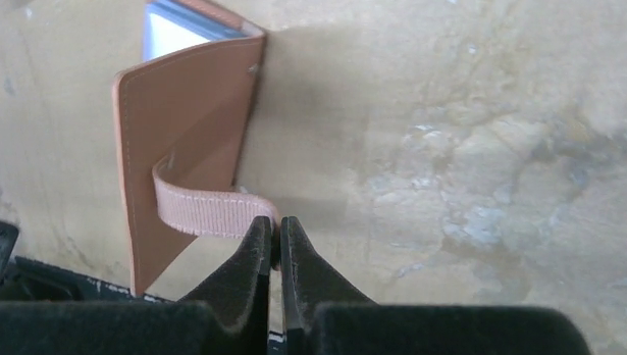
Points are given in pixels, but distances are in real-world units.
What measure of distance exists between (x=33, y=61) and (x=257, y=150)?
0.214 meters

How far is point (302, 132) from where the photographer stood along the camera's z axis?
215 millimetres

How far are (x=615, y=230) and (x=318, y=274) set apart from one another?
124mm

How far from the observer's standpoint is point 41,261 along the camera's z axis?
1.468ft

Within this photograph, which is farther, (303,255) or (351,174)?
(351,174)

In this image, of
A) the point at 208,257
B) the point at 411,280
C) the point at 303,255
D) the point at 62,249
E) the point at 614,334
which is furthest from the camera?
the point at 62,249

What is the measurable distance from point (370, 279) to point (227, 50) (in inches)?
5.10

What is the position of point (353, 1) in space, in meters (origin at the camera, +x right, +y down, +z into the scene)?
(0.016, -0.071, 0.179)

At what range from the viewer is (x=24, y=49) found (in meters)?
0.318

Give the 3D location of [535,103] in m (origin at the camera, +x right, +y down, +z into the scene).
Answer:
(0.077, -0.026, 0.160)

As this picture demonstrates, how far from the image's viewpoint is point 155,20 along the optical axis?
223 mm

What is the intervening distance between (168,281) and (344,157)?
192mm

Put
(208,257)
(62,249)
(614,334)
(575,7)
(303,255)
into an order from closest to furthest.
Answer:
(303,255)
(575,7)
(614,334)
(208,257)
(62,249)

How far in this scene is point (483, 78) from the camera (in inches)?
6.52

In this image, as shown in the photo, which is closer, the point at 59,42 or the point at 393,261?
the point at 393,261

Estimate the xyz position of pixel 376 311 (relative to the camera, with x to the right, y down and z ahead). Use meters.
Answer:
(0.005, 0.010, 0.034)

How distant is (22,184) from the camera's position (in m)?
0.403

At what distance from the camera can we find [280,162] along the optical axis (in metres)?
0.229

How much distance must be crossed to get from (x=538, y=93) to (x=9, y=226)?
0.707ft

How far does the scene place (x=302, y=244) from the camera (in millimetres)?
116

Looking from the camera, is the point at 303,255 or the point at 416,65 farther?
the point at 416,65

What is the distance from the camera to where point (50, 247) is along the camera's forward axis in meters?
0.422

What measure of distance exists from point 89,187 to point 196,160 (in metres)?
0.188
